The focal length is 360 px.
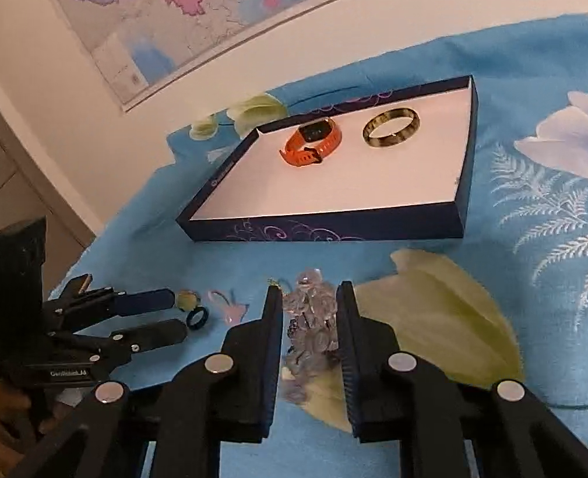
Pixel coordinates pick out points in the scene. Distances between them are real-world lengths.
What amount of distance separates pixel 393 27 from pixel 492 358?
1.322 feet

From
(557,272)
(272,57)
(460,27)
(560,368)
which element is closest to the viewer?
(560,368)

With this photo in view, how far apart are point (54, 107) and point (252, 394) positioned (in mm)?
1200

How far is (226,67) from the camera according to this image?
54.2 centimetres

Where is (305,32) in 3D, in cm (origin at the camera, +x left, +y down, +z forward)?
(-1.4, -28.7, 44.0)

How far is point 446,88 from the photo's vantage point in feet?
1.030

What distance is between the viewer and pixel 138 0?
49.2 cm

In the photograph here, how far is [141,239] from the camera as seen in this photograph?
477mm

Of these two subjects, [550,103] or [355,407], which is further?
[550,103]

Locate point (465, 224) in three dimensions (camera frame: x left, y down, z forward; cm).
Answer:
(-11.4, -0.8, 21.8)

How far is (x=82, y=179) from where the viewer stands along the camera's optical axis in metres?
1.173

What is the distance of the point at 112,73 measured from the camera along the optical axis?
0.672 m

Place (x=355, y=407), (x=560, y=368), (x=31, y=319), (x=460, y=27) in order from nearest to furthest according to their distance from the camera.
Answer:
(x=355, y=407) < (x=560, y=368) < (x=31, y=319) < (x=460, y=27)

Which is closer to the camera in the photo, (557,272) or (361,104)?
(557,272)

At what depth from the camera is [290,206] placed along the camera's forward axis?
345 mm

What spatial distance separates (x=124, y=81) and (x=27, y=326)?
655mm

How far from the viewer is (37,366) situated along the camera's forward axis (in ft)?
0.565

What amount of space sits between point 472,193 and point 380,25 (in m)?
0.286

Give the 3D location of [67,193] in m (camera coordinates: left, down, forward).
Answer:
(0.952, -0.169, 1.278)

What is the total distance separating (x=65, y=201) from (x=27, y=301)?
132.7 cm

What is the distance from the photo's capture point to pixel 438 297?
19.3 cm

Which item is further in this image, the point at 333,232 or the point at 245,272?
the point at 245,272

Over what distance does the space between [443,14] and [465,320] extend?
14.39 inches
